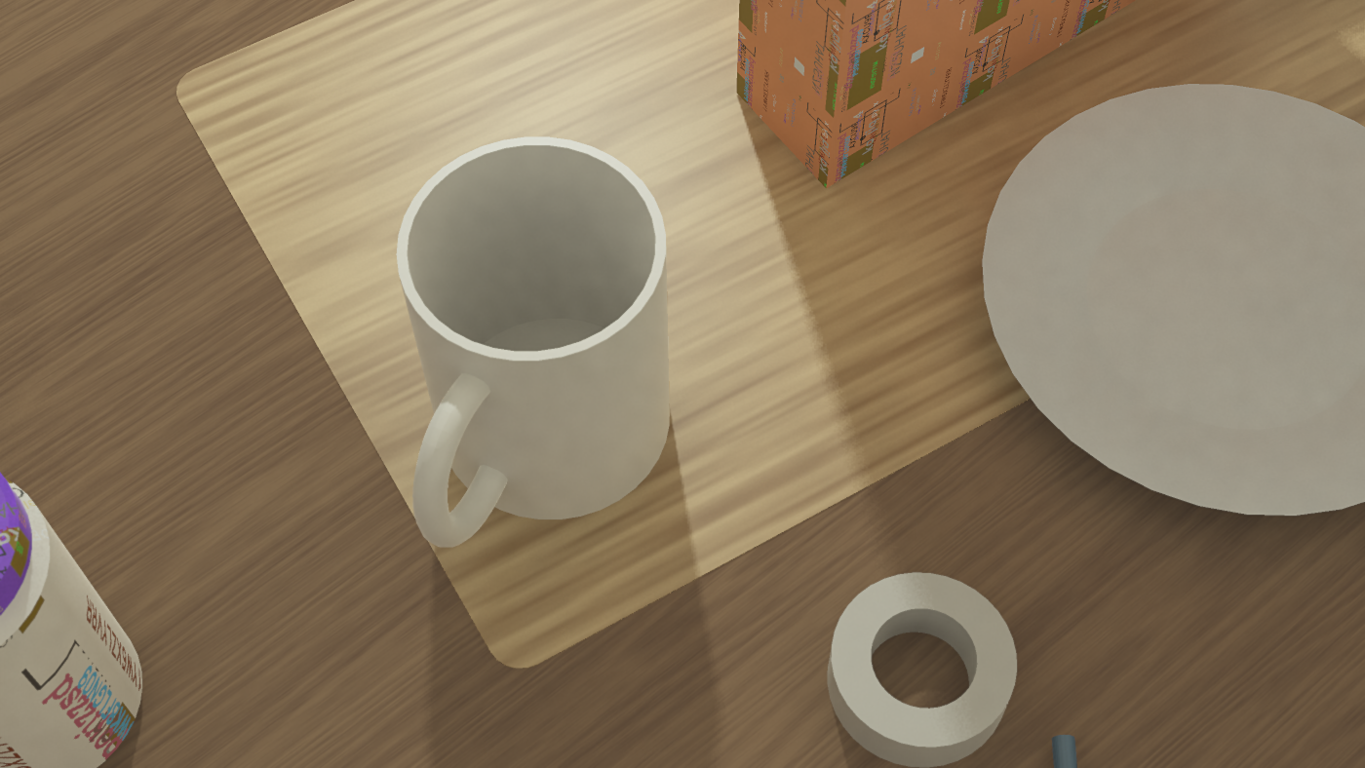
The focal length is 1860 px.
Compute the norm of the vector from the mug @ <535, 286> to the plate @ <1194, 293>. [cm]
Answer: 22.6
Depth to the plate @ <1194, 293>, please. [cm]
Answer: 64.2
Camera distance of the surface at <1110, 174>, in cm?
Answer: 65.9
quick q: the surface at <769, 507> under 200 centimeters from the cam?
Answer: yes
